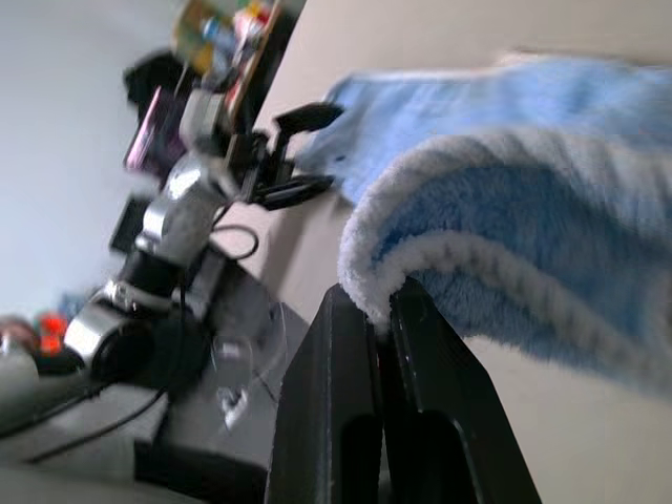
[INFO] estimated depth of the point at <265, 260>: 451 millimetres
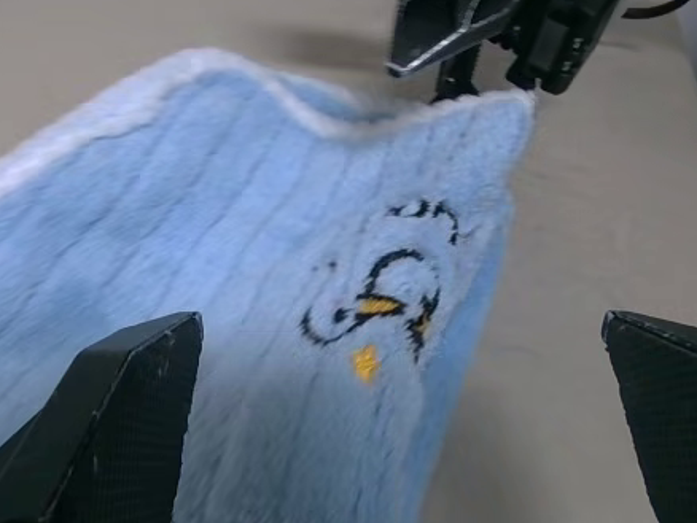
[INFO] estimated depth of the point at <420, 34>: 159 millimetres
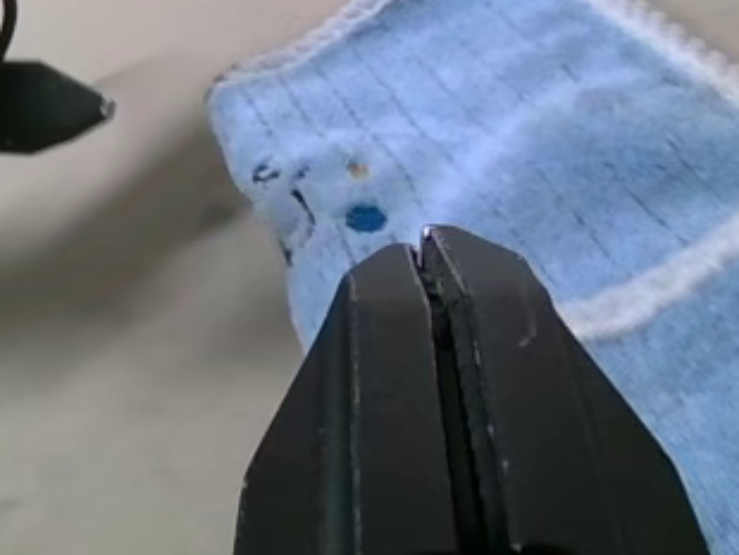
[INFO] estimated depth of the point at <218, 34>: 358 millimetres
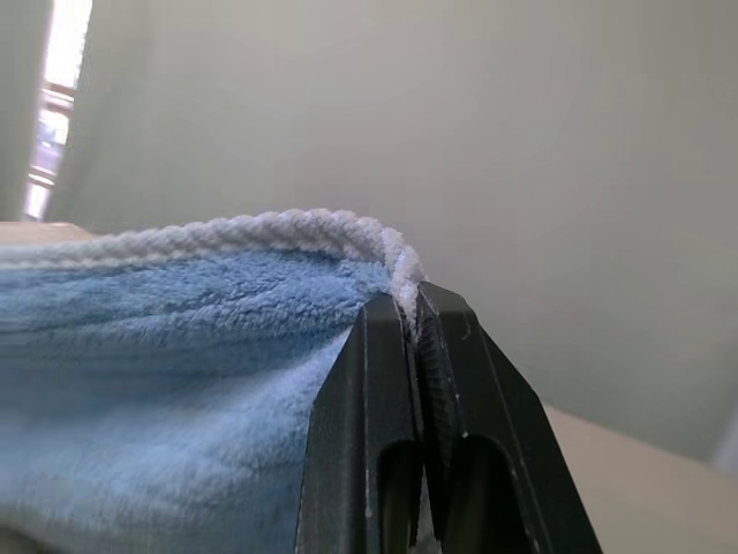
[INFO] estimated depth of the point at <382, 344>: 72 millimetres
